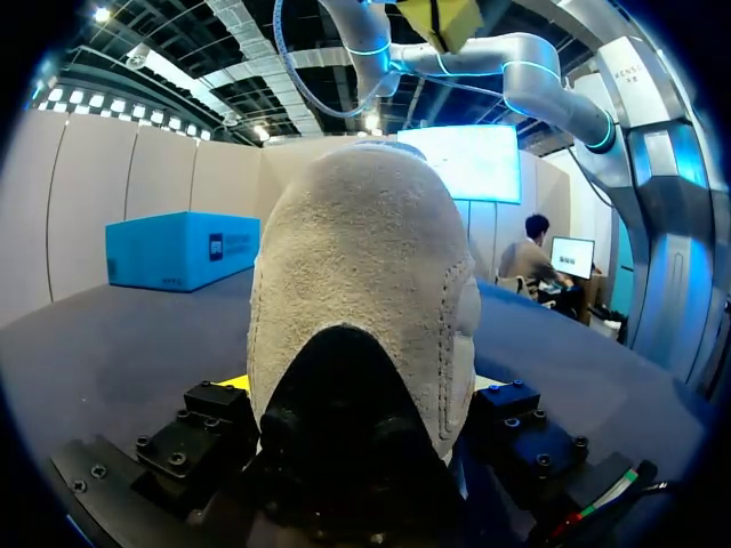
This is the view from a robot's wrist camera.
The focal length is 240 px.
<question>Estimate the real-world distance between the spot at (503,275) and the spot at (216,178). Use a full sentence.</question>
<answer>The spot at (503,275) and the spot at (216,178) sit about 2.94 meters from each other.</answer>
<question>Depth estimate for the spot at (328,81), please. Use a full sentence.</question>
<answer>The camera sees the spot at (328,81) at a depth of 3.43 meters.</answer>
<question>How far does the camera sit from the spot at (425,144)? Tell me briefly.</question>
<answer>The camera depth at the spot at (425,144) is 1.78 meters.</answer>
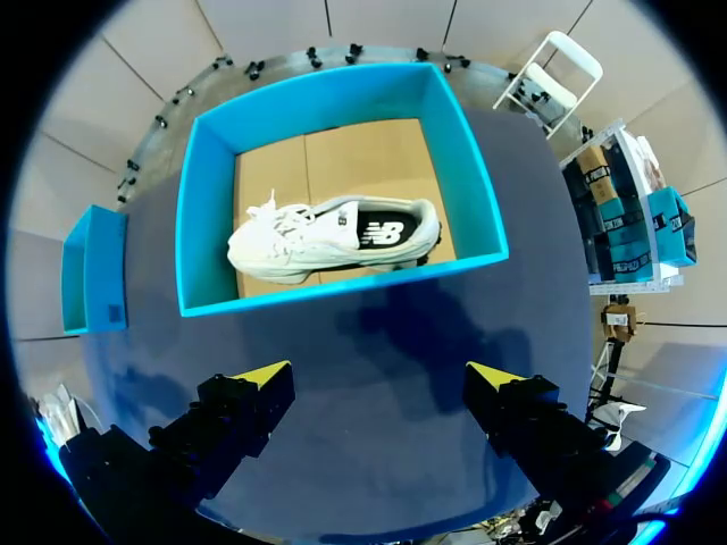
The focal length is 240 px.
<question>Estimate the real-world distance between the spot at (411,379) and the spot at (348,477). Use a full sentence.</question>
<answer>The spot at (411,379) and the spot at (348,477) sit about 0.24 meters from each other.</answer>
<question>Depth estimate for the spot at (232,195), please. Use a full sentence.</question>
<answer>The camera sees the spot at (232,195) at a depth of 0.35 meters.</answer>
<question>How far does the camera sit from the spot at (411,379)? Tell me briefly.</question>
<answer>The camera depth at the spot at (411,379) is 0.35 meters.</answer>
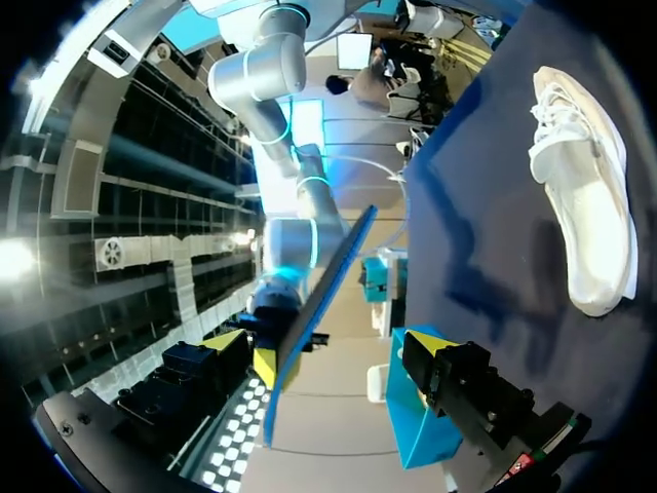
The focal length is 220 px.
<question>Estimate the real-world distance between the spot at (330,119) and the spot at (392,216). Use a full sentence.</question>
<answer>The spot at (330,119) and the spot at (392,216) sit about 1.20 meters from each other.</answer>
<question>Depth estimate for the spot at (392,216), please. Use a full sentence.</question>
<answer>The camera sees the spot at (392,216) at a depth of 2.27 meters.</answer>
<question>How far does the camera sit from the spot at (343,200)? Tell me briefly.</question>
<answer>The camera depth at the spot at (343,200) is 2.18 meters.</answer>
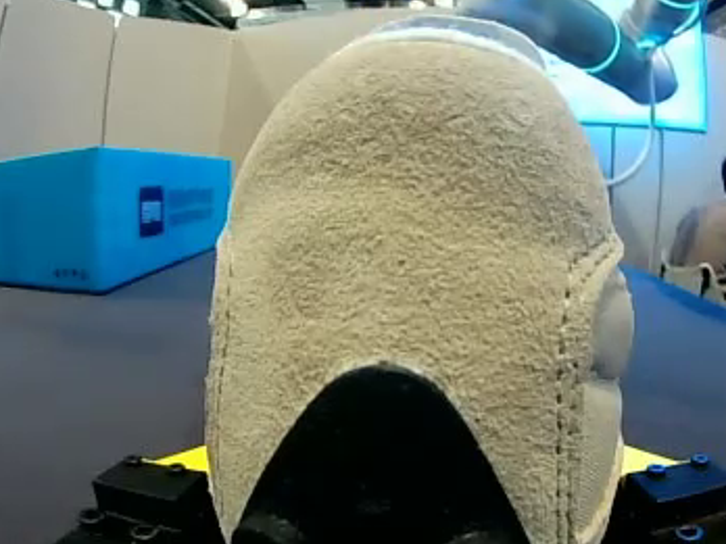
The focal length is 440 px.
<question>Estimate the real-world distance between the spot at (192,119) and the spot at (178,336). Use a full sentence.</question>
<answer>The spot at (192,119) and the spot at (178,336) sit about 2.64 meters from each other.</answer>
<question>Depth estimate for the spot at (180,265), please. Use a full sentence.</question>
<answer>The camera sees the spot at (180,265) at a depth of 0.52 meters.</answer>
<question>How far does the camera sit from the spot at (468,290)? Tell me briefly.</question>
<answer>The camera depth at the spot at (468,290) is 0.06 meters.</answer>
